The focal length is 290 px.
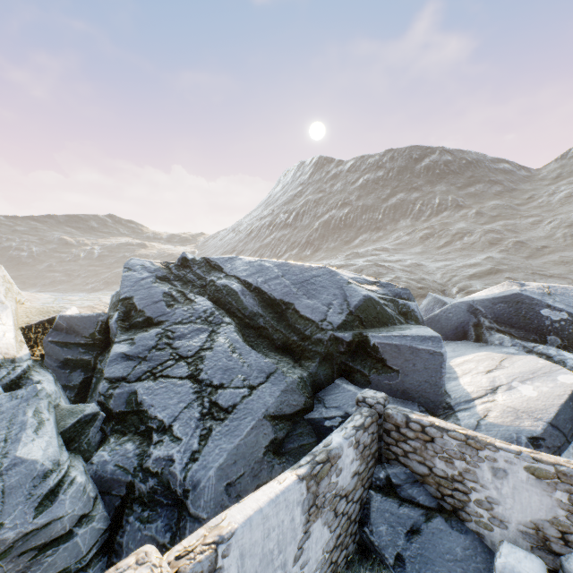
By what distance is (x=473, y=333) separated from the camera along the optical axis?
13.8 meters

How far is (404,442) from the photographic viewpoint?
7.03 meters

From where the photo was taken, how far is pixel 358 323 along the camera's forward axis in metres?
11.0

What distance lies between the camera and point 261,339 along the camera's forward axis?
10.8 meters

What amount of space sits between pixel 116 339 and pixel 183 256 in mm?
5228

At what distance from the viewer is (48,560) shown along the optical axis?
5.59 meters

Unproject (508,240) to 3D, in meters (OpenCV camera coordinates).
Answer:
(35.09, -7.27, 45.19)

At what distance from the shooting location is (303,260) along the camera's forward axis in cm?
7288

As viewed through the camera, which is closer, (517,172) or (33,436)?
(33,436)

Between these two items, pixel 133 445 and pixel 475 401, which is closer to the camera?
pixel 133 445

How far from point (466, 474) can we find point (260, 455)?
4701 millimetres

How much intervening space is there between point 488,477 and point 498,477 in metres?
0.18

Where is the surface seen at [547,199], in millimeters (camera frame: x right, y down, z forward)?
(54429, -18205, 59750)

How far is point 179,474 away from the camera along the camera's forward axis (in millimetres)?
6469

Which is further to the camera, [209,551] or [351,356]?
[351,356]

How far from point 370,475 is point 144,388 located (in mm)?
6527

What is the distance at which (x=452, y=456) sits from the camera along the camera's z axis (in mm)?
6406

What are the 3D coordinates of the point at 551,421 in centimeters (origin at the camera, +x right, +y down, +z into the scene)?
(676, 344, 732)

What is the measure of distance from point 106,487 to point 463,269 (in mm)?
40372

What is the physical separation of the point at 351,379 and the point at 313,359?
149 cm

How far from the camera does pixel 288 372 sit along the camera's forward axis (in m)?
8.83

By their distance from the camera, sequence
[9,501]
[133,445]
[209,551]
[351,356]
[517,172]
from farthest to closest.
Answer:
[517,172] → [351,356] → [133,445] → [9,501] → [209,551]

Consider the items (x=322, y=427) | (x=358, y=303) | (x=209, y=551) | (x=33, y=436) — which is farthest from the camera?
(x=358, y=303)
